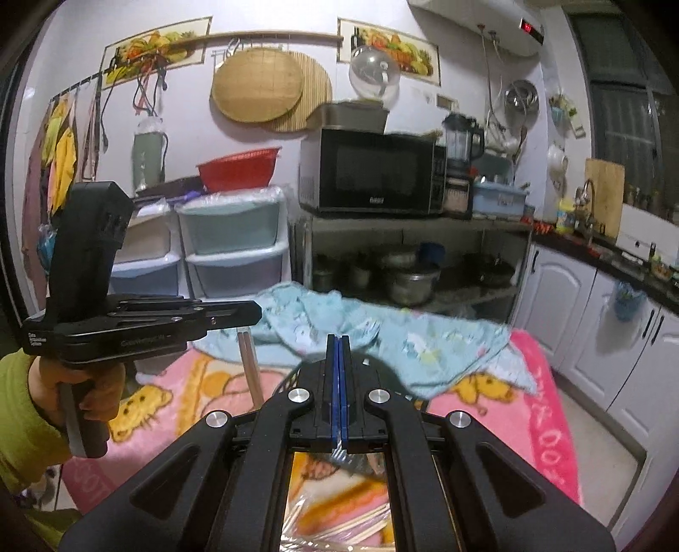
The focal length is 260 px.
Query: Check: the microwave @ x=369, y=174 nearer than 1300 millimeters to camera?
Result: yes
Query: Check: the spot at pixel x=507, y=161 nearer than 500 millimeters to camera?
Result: no
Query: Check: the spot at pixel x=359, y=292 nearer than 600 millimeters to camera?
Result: no
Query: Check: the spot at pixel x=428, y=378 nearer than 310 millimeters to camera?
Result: no
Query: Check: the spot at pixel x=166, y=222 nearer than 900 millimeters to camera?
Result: yes
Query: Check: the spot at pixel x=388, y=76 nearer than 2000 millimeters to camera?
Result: yes
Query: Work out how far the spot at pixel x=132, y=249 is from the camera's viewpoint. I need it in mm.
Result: approximately 652 millimeters
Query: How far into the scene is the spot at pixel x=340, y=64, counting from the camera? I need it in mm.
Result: approximately 873 millimeters
